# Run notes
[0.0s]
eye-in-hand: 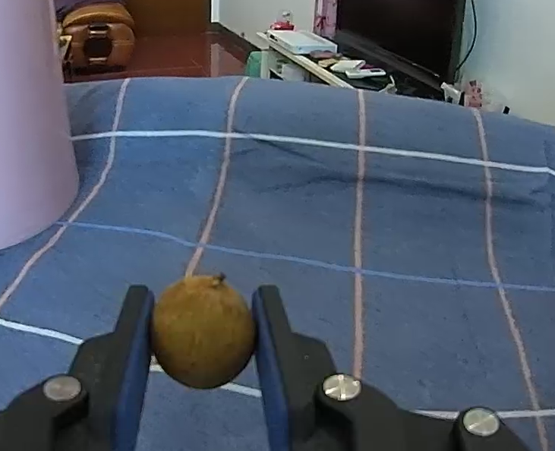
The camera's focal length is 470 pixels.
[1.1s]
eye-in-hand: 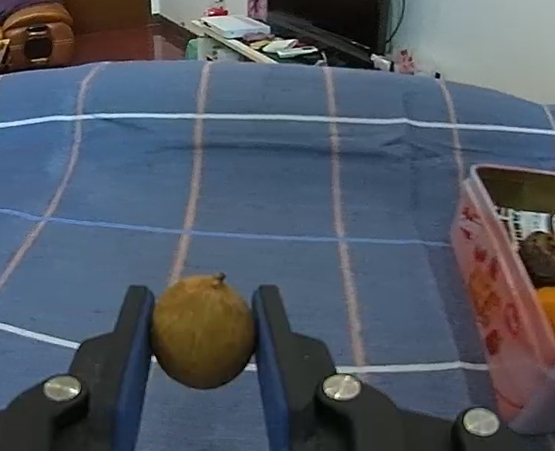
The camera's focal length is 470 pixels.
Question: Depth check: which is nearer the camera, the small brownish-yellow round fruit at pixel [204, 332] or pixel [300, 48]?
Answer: The small brownish-yellow round fruit at pixel [204, 332]

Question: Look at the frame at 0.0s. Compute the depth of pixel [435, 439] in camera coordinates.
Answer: 3 inches

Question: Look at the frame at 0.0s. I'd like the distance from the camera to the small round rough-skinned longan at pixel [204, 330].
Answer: 4 inches

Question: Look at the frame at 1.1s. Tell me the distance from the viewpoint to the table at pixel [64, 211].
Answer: 11 inches

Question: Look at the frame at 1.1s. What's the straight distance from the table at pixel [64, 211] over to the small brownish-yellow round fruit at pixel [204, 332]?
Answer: 8 inches

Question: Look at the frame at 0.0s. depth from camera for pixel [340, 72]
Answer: 69 inches

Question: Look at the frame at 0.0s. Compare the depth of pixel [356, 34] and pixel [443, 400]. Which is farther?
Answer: Pixel [356, 34]

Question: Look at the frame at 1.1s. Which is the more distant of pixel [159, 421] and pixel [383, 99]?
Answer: Pixel [383, 99]

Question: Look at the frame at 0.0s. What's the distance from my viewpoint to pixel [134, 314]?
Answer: 4 inches

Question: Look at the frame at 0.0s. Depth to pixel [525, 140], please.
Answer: 12 inches

